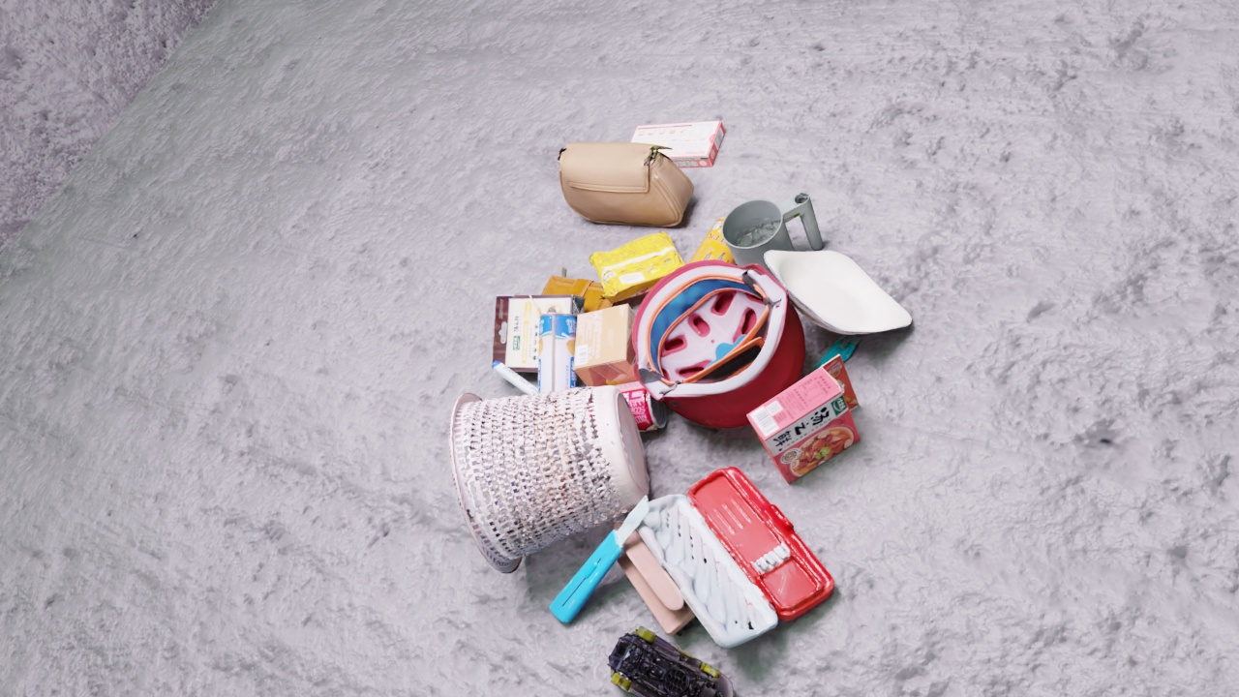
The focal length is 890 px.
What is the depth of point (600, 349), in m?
1.173
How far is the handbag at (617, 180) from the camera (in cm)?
135.6
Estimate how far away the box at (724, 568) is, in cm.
99.6
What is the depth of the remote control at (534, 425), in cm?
124.3
